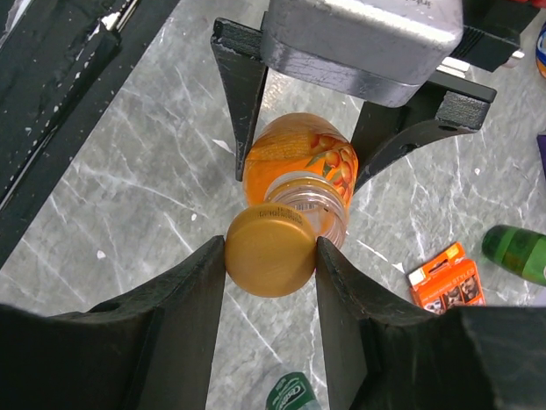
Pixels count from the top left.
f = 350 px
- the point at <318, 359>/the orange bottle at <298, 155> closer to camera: The orange bottle at <298, 155>.
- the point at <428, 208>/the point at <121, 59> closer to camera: The point at <121, 59>.
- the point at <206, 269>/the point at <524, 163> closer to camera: The point at <206, 269>.
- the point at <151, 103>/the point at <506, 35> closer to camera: The point at <506, 35>.
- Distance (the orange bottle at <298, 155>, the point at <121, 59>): 26.1 centimeters.
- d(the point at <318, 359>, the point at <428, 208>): 26.5 centimeters.
